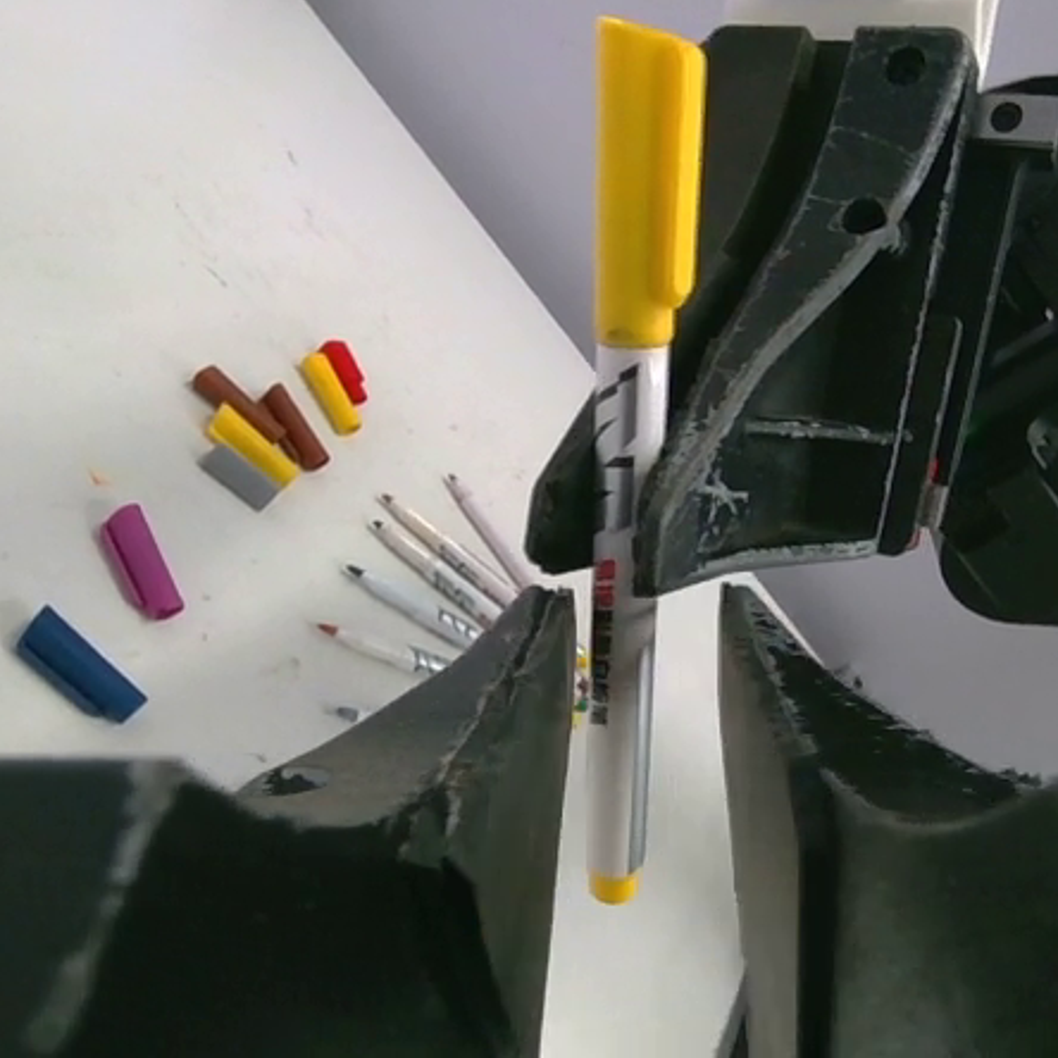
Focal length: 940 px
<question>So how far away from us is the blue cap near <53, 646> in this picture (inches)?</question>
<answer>10.9 in</answer>
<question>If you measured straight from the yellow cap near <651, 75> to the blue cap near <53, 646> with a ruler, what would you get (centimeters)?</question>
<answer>26.0 cm</answer>
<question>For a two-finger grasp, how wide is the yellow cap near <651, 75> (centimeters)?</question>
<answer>1.3 cm</answer>
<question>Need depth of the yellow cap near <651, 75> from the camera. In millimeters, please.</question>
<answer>113 mm</answer>
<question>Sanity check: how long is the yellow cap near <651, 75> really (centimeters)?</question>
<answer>3.9 cm</answer>
